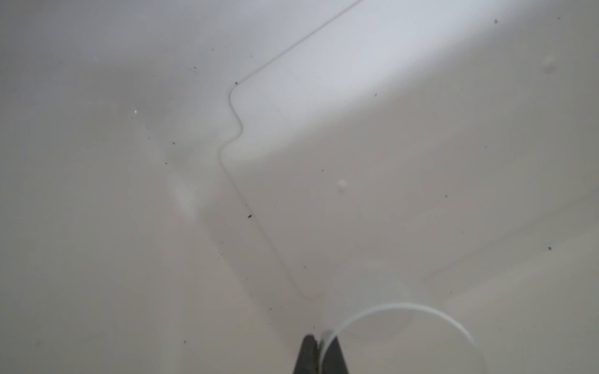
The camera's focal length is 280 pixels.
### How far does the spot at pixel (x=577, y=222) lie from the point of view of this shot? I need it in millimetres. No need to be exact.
Somewhere near 142 mm.

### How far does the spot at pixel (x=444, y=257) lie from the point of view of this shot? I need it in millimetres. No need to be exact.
Somewhere near 153 mm.

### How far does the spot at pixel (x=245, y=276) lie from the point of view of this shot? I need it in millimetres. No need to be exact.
Somewhere near 168 mm.

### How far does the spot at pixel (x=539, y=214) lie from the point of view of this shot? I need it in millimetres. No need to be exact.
Somewhere near 143 mm.

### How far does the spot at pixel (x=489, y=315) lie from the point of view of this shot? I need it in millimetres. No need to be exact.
Somewhere near 159 mm.

